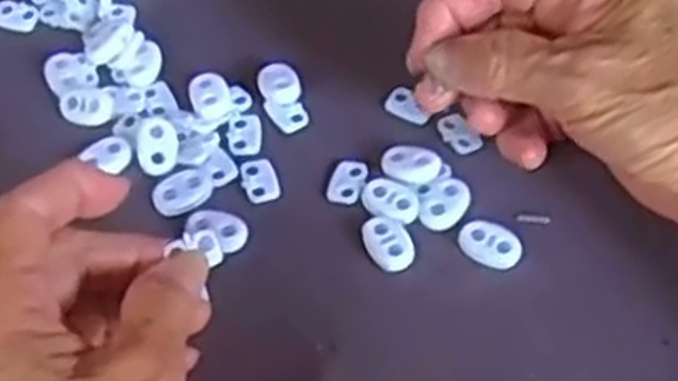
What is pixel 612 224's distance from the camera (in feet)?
1.25

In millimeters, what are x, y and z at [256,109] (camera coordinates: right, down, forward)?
(-33, -32, 418)

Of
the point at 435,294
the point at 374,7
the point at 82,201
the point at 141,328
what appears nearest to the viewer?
the point at 141,328

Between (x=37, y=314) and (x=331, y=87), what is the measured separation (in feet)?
0.57

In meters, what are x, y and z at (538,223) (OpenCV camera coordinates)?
(0.073, 0.012, 0.385)

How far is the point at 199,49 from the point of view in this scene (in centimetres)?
43.7

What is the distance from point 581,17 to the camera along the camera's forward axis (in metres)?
0.35

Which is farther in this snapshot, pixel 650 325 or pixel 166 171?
pixel 166 171

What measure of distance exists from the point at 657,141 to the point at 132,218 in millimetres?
184

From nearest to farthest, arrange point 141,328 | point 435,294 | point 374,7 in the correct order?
1. point 141,328
2. point 435,294
3. point 374,7

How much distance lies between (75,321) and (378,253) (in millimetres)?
108

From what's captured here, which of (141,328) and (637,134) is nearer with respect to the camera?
(141,328)

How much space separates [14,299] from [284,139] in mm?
147

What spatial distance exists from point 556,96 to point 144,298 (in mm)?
145

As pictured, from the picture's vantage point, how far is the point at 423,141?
0.41 m

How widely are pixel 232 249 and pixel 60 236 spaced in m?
0.07

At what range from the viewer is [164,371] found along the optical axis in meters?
0.29

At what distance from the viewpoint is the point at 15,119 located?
1.381 feet

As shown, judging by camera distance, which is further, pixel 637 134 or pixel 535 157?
pixel 535 157

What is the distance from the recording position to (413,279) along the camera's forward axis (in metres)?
0.37

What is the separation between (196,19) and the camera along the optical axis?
1.466ft

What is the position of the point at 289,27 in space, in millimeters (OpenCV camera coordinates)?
(-21, -68, 445)

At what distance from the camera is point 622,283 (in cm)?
37.0
